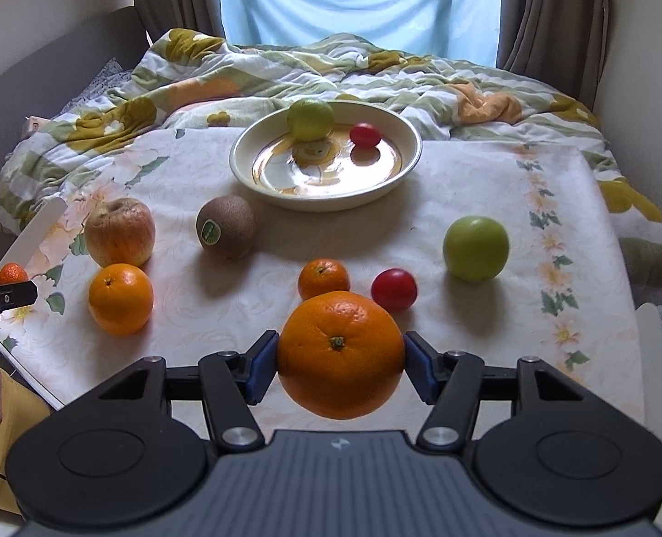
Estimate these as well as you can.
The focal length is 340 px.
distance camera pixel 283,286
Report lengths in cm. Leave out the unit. 26
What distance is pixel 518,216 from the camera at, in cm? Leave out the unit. 29
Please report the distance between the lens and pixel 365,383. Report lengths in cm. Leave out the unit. 11
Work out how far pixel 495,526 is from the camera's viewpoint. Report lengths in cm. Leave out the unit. 3
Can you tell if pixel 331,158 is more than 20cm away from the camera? Yes
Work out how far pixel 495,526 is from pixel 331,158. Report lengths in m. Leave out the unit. 0.36
